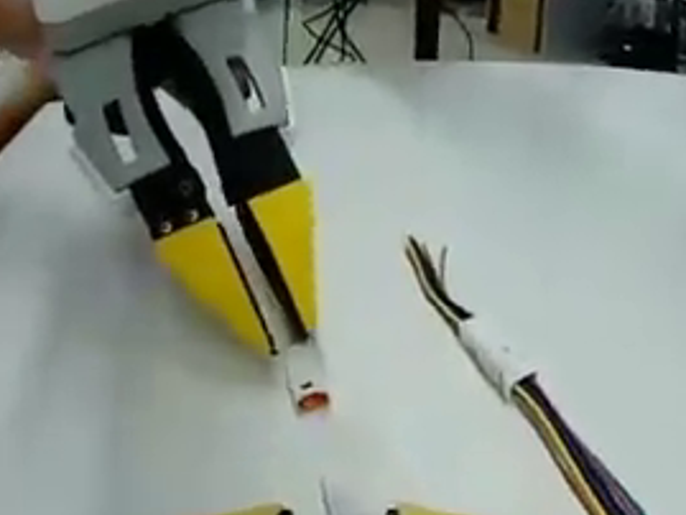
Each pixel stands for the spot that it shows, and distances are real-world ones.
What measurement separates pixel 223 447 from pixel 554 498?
0.328 ft

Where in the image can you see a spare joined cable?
(518, 381)

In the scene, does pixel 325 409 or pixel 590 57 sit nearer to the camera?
pixel 325 409

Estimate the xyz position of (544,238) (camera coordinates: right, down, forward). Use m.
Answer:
(0.102, -0.010, 0.260)

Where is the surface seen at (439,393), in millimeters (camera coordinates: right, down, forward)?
(32, 45, 172)

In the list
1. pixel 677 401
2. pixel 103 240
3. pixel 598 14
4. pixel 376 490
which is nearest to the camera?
pixel 376 490

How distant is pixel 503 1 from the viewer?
4477 mm

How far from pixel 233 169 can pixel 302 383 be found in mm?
76

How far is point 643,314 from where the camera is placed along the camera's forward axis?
205 millimetres

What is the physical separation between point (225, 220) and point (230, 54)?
0.347 ft

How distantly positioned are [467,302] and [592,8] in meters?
5.049

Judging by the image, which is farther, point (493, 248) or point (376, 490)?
point (493, 248)

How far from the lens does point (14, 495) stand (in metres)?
0.129

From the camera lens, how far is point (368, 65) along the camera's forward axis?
1.936 feet

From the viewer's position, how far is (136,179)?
6.67 inches

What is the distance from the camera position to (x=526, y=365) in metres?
0.175

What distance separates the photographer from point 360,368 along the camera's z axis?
0.599 feet

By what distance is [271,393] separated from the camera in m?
0.172
